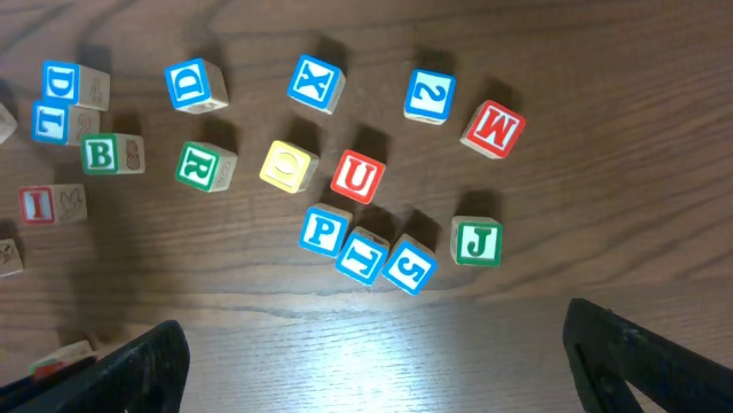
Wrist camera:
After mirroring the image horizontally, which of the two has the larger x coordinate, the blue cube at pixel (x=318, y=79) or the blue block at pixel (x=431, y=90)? the blue cube
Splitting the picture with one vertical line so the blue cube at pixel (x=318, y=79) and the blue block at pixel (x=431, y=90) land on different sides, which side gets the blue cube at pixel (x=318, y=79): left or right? left
